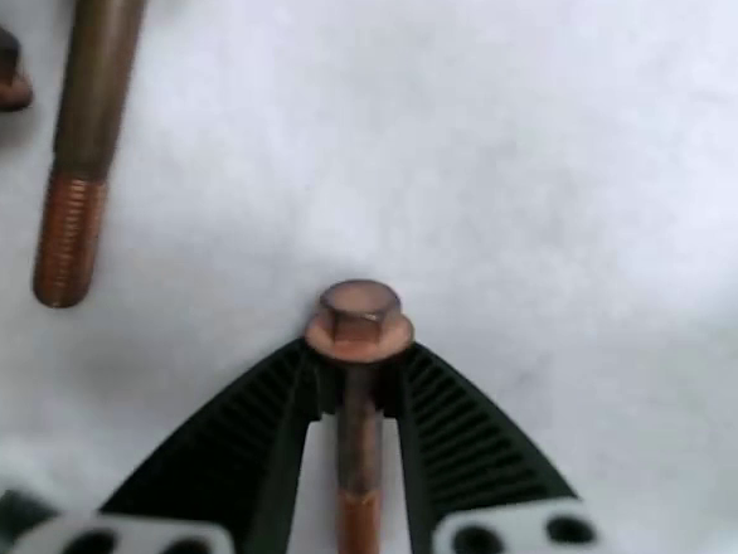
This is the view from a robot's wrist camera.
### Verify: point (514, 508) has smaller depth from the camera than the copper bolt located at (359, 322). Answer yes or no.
yes

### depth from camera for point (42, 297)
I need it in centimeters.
10.8 centimeters

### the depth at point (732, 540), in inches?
5.3 inches

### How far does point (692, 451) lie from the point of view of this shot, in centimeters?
12.7 centimeters

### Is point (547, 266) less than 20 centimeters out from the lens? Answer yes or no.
yes

